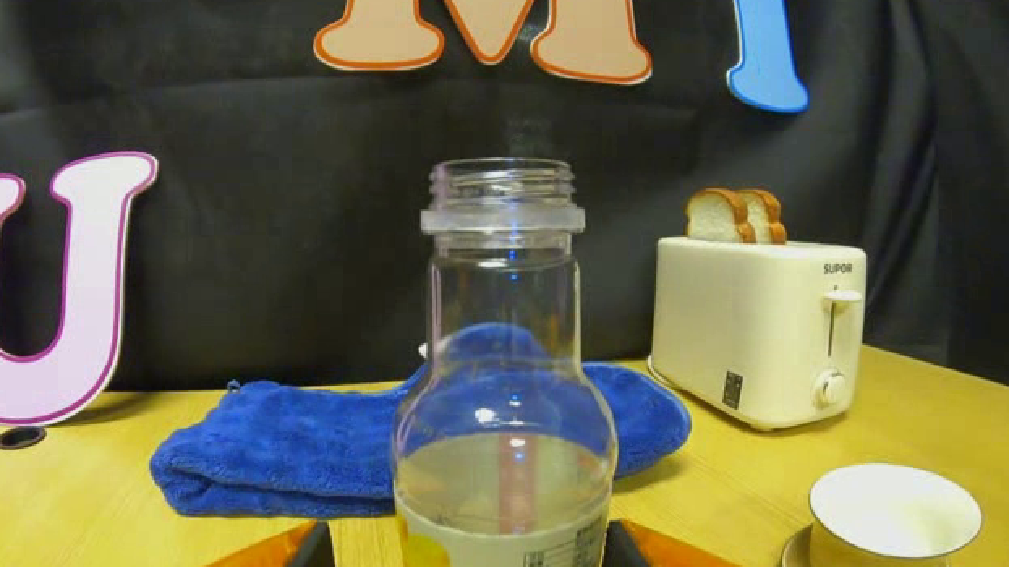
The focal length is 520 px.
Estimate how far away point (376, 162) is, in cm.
52.5
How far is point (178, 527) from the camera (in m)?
0.260
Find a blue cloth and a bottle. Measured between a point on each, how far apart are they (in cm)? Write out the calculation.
Blue cloth: at (289, 451), depth: about 31.1 cm
Bottle: at (506, 431), depth: about 11.2 cm
Offset in the image plane: about 14.6 cm
Depth offset = 31.1 - 11.2 = 19.9 cm
Total distance = sqrt(offset in the image plane^2 + depth offset^2) = sqrt(14.6^2 + 19.9^2) = 24.7 cm
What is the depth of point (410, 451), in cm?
11.9
